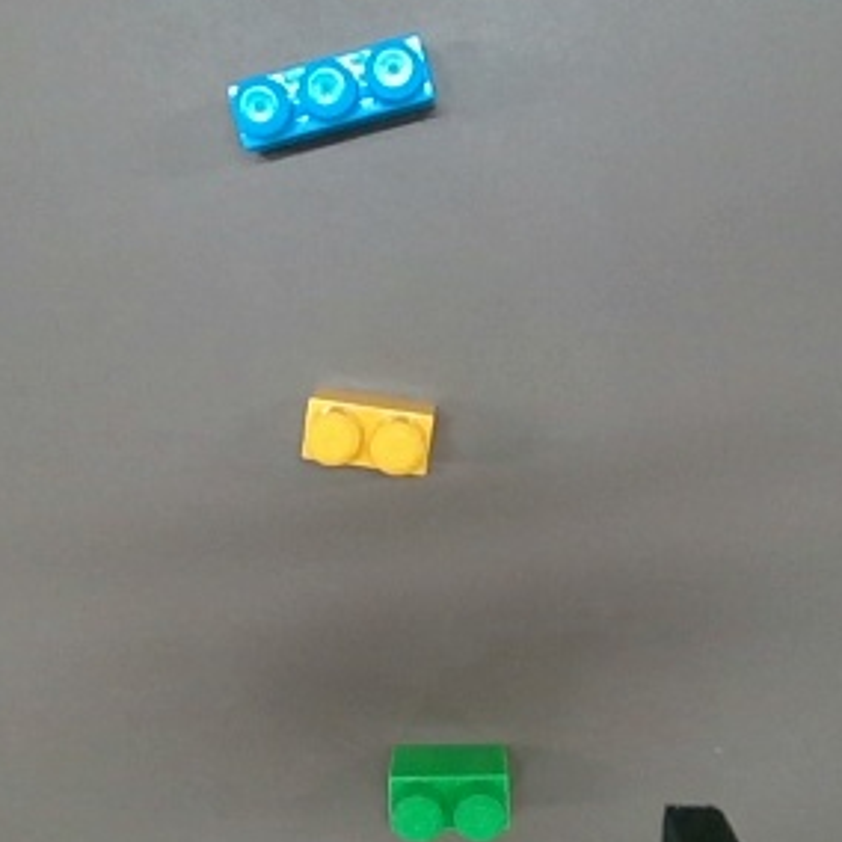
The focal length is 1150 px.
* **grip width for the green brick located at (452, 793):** 0.044m
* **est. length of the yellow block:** 0.065m
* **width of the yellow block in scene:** 0.036m
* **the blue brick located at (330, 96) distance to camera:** 0.534m
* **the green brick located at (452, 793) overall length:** 0.065m
